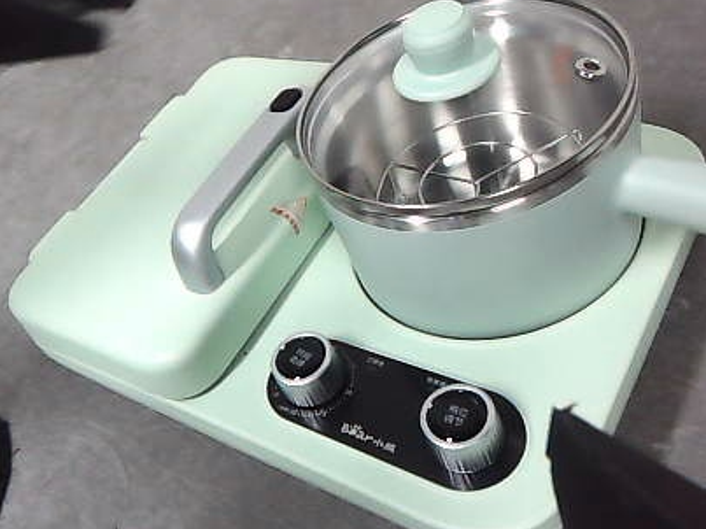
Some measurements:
[INFO] the lid at pixel (477, 104) distance along gripper axis: 252 millimeters
[INFO] the lid at pixel (477, 104) left/right of gripper: Right
[INFO] vertical fingertip jog to the lid at pixel (477, 104) in wrist frame: Up 4 millimeters
